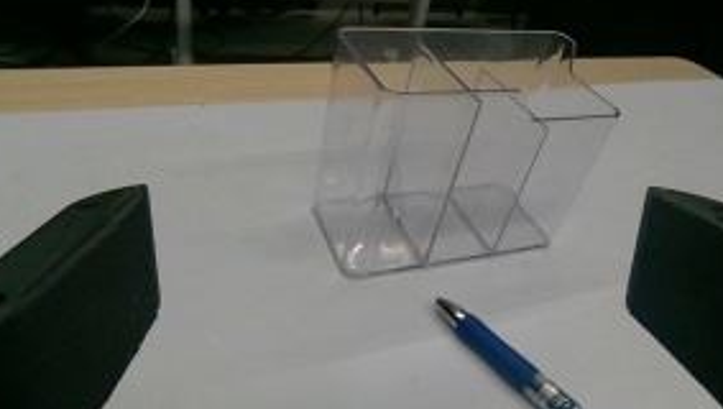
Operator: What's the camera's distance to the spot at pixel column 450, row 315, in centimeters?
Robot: 25.3 cm
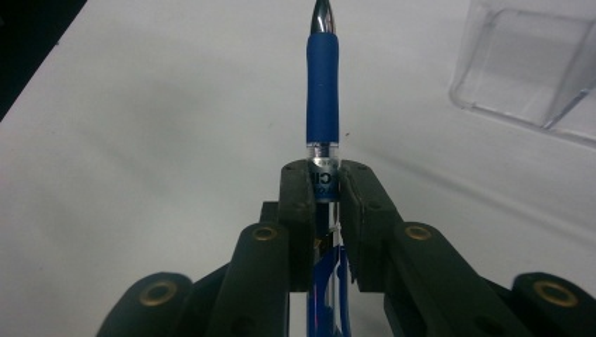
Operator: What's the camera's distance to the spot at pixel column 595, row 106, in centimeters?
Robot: 12.6 cm
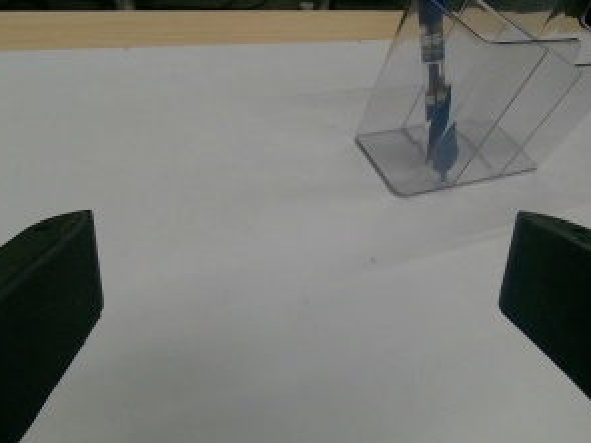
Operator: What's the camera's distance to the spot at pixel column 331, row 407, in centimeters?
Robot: 17.9 cm
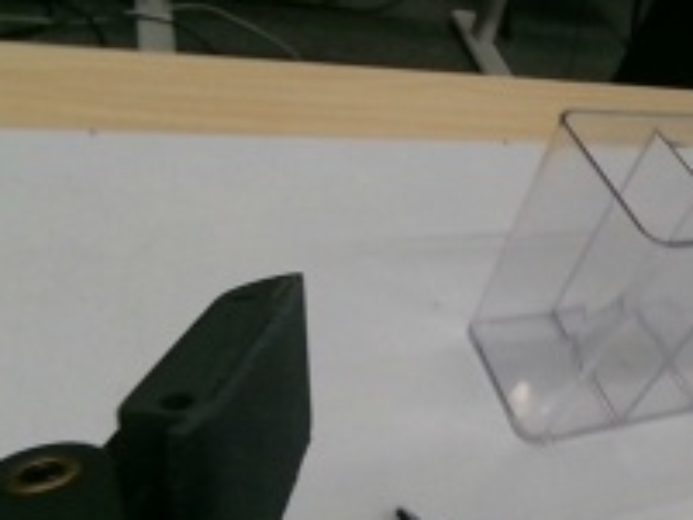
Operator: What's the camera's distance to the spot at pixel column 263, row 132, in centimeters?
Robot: 40.0 cm
